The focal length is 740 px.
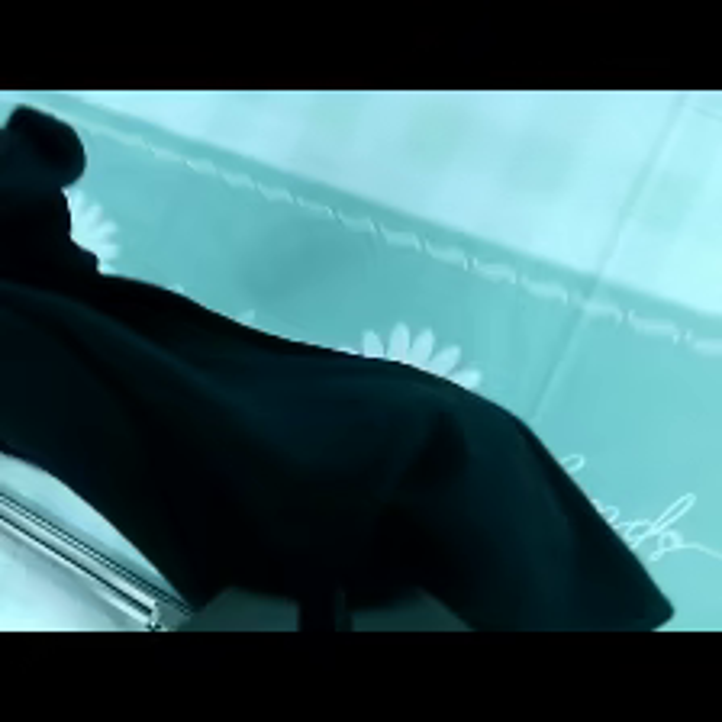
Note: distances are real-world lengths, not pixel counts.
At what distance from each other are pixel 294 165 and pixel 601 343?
0.247 m

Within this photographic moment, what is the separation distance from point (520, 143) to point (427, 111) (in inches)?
2.78

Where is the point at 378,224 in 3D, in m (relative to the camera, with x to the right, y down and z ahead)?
(0.046, -0.124, 0.518)

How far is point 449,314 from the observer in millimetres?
494

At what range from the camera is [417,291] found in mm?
504

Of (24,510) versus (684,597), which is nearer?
(684,597)

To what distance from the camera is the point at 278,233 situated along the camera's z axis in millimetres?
533

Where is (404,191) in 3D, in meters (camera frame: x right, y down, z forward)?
(0.064, -0.147, 0.517)

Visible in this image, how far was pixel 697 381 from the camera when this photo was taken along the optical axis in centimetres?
43.9

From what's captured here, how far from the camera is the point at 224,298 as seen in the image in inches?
21.22

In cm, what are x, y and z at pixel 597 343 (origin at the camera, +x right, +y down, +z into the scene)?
(17.8, -3.6, 46.3)

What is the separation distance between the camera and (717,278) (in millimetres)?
449

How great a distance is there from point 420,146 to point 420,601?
0.437 m

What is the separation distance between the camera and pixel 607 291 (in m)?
0.467

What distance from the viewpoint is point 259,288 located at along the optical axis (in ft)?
1.750

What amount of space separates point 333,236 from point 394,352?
9.6 centimetres

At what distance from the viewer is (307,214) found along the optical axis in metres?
0.528

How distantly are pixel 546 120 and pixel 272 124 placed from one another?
193mm

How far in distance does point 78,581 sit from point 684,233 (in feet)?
1.620
